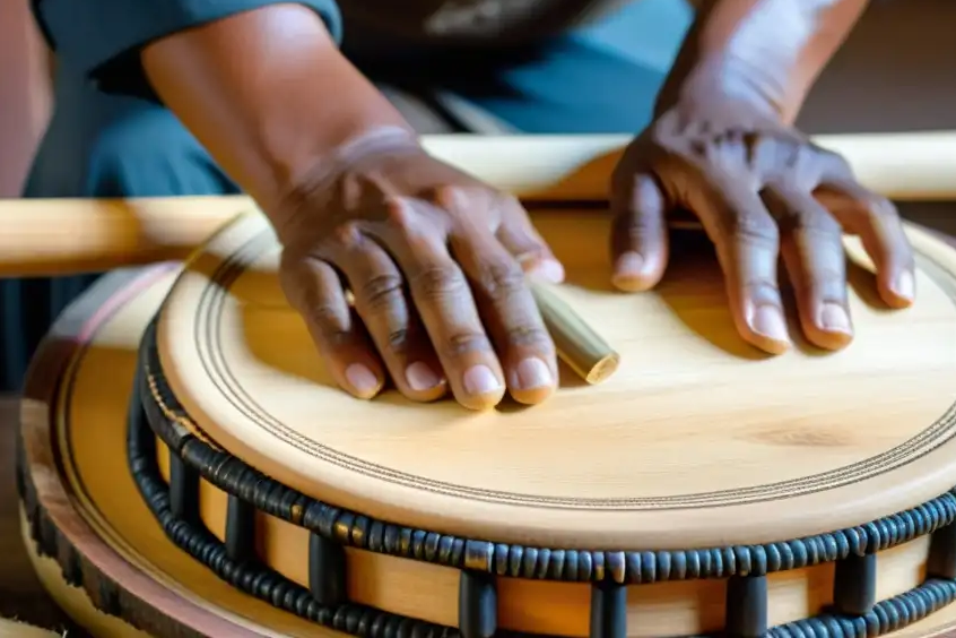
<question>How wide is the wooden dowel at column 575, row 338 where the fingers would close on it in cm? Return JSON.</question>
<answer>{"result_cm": 1.6}</answer>
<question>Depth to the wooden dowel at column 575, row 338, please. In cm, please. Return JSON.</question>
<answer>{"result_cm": 71.4}</answer>
